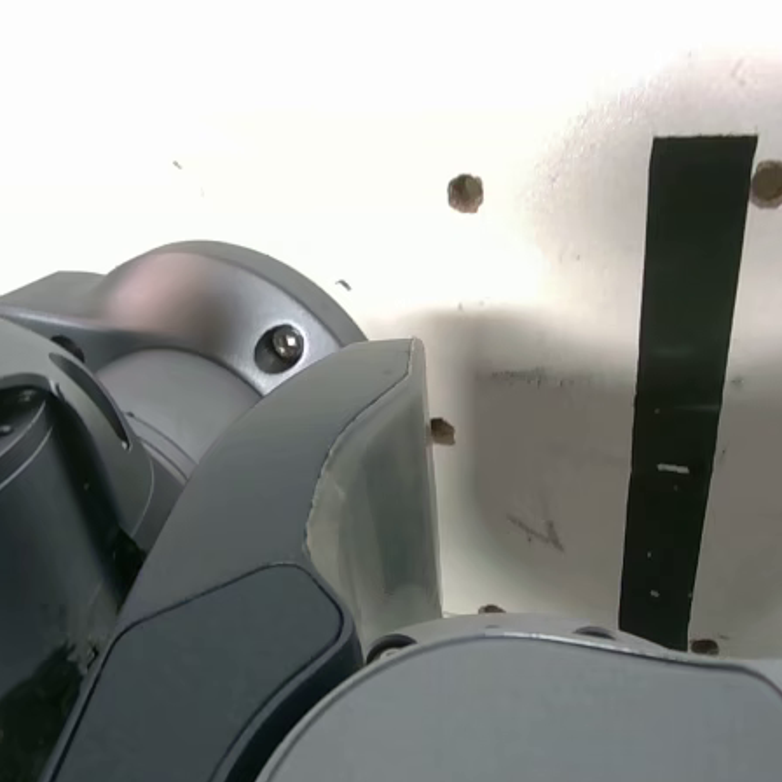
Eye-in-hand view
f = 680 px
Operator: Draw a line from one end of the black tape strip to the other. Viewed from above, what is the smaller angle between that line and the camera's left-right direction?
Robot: About 83°
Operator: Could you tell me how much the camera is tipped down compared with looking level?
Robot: About 55°
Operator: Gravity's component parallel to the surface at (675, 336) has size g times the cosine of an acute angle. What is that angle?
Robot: About 90°
